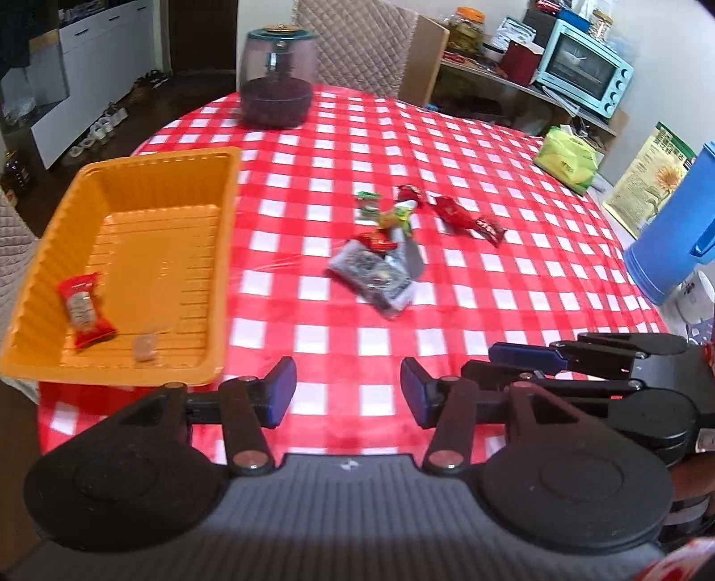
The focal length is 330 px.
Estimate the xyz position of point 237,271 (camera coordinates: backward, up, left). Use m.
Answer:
(-0.323, 0.011, 0.112)

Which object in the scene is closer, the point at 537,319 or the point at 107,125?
the point at 537,319

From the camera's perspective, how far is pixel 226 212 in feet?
0.93

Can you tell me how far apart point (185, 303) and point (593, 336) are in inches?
13.52

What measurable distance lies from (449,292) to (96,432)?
13.32 inches

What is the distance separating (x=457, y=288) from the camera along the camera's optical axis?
0.35 m

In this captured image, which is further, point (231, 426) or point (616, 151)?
point (616, 151)

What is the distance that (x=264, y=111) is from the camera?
1.535 ft

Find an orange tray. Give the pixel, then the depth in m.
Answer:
[226,250], 0.257 m

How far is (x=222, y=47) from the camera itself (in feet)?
7.45

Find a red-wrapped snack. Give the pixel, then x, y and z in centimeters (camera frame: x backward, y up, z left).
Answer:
(85, 311), at (-23.3, -2.6, 24.0)

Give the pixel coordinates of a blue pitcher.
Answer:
[675,228]

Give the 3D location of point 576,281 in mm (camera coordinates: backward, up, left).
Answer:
(-400, 1, -329)

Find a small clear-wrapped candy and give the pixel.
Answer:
(145, 347)

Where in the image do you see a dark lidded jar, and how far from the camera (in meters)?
[277,78], 0.428 meters

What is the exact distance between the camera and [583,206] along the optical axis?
54.7 cm

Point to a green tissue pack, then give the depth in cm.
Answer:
(568, 159), 54.9 cm

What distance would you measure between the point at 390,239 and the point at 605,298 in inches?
13.76

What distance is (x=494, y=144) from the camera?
61.8 cm

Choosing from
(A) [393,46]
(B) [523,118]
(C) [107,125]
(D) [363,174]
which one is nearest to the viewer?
(D) [363,174]

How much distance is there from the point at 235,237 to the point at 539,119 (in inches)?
53.24

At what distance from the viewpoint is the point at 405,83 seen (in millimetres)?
1075

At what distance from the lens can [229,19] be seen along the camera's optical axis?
205.7 cm
